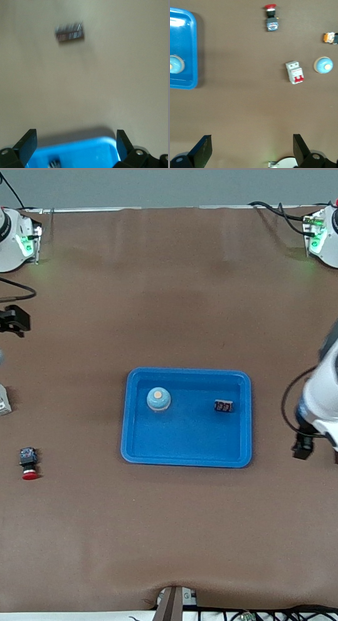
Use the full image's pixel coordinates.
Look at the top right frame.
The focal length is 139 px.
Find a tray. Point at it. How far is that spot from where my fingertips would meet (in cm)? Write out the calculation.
Where the fingertips would meet: at (252, 136), depth ≈ 16.4 cm
Tray: at (194, 53), depth ≈ 46.3 cm
Ahead = object depth - fingertip depth = 46.3 - 16.4 = 29.9 cm
Right of the fingertips ≈ -21.5 cm
Down from the fingertips ≈ -16.9 cm
Straight-line distance = √(ahead² + right² + down²) = √(29.9² + (-21.5)² + (-16.9)²) = 40.5 cm
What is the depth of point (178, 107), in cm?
56.3
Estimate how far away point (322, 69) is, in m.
0.50
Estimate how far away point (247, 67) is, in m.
0.52
